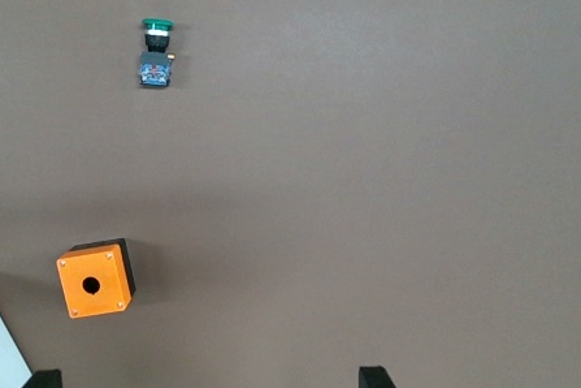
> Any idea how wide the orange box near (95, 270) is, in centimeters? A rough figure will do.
About 9 cm.
